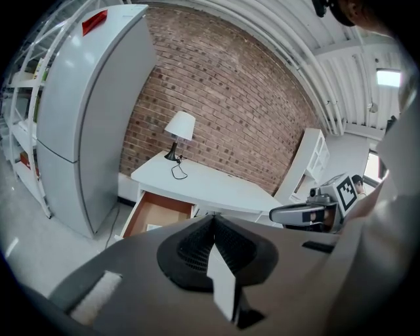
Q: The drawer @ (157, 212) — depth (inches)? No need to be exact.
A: It's roughly 21 in from the lens.
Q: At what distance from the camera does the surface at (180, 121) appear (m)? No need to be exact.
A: Looks like 0.63 m.
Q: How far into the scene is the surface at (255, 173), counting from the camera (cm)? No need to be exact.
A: About 130 cm from the camera.
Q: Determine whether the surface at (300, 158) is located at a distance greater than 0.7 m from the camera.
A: Yep
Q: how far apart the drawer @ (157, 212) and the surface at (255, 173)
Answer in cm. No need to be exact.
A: approx 122 cm
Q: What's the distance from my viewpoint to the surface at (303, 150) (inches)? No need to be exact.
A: I'd estimate 49 in.
